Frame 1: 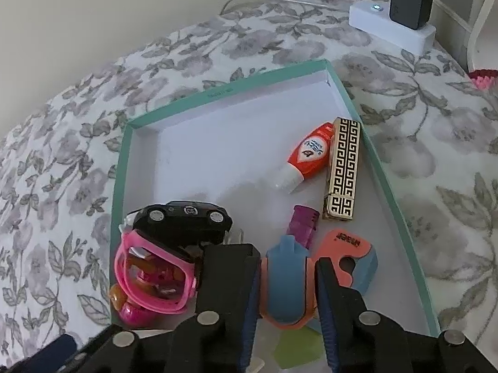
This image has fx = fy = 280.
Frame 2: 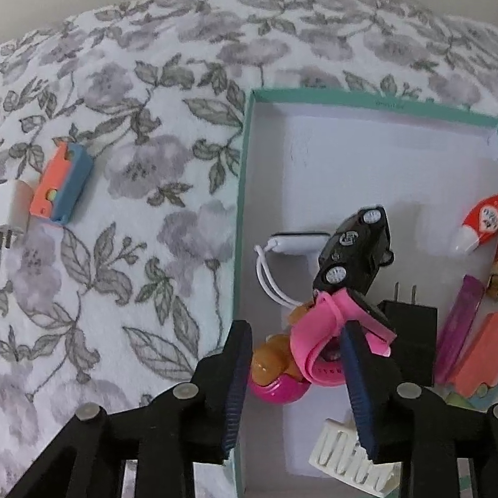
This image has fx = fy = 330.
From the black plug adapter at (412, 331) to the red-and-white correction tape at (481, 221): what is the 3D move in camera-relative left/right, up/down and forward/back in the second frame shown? right: 71 millimeters; up: 69 millimeters; forward: 35 millimeters
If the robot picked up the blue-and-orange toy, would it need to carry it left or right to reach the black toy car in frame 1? left
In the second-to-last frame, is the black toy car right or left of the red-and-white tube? left
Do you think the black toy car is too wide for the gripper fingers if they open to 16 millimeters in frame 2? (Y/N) Y
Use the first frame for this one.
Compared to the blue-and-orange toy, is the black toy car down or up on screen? up
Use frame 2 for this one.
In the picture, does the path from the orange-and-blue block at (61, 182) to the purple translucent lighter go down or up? down
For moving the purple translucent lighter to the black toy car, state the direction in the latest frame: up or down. up
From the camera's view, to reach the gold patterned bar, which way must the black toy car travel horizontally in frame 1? right
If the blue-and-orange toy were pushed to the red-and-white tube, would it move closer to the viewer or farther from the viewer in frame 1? farther
